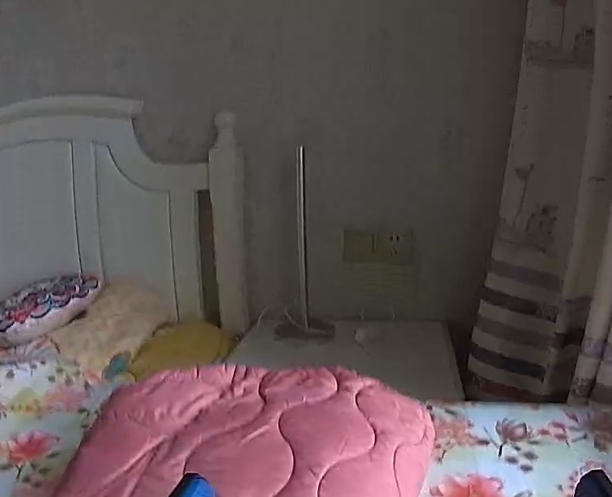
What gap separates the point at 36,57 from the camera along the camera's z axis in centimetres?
127.8

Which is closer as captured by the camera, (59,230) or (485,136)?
(485,136)

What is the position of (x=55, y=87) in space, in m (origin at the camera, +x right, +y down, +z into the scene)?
(-0.733, -0.495, 1.276)

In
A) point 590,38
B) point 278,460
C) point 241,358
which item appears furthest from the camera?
point 241,358

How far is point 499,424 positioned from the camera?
1.677 ft

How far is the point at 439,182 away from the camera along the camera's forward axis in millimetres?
1134

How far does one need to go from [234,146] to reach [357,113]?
0.967ft

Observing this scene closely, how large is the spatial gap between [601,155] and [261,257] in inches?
32.89

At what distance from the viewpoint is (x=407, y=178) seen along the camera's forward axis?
1148mm

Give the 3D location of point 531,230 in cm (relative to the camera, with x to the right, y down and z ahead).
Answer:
(39.9, -4.4, 83.5)

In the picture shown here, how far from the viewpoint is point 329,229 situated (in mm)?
1203

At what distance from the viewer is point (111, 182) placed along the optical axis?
127.2cm

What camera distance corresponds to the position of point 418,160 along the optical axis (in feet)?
3.723

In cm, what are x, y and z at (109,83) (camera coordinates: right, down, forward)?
(-54.1, -46.4, 124.6)

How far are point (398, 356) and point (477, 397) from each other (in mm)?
202

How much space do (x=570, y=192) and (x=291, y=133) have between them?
2.152 ft

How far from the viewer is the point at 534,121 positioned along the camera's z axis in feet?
2.717

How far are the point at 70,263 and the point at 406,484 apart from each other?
1.271 meters

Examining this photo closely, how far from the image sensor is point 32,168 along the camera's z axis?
1313 mm

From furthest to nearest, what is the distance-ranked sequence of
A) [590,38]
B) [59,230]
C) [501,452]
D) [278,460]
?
[59,230]
[590,38]
[501,452]
[278,460]

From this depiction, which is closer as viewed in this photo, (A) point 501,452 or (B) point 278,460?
(B) point 278,460

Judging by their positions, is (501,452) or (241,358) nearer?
(501,452)

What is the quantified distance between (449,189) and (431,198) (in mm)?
49
